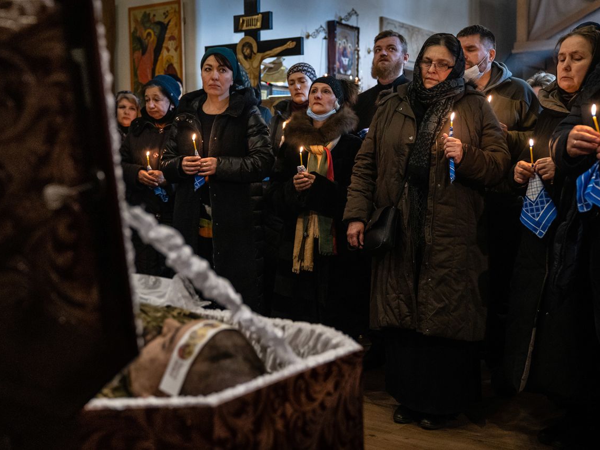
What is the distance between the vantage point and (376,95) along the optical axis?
13.1ft

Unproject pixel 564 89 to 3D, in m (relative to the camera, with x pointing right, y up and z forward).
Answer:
(1.11, 0.56, 2.65)

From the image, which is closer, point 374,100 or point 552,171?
point 552,171

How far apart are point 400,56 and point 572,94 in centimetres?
153

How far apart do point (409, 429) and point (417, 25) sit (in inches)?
331

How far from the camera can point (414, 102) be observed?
113 inches

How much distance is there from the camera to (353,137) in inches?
140

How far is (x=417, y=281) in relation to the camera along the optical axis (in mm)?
2759

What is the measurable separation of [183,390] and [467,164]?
1951 mm

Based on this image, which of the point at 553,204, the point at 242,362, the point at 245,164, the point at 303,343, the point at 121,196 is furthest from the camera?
the point at 245,164

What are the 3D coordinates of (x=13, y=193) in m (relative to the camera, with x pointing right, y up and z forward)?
(-0.31, 0.03, 0.70)

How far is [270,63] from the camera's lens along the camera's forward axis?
7528mm

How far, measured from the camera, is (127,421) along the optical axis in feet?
2.65

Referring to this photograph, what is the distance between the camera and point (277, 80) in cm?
761

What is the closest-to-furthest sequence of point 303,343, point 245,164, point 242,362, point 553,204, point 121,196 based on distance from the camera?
point 121,196, point 242,362, point 303,343, point 553,204, point 245,164

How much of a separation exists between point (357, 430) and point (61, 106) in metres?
0.65

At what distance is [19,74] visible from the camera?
681mm

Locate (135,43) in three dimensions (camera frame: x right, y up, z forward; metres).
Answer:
(-1.97, 2.17, 7.60)

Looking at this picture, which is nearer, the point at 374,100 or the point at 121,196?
the point at 121,196

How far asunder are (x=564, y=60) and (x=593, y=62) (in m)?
0.11

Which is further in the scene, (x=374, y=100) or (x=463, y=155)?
(x=374, y=100)

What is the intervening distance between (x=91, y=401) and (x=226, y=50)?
306 centimetres

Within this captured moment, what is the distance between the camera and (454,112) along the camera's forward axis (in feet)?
8.92
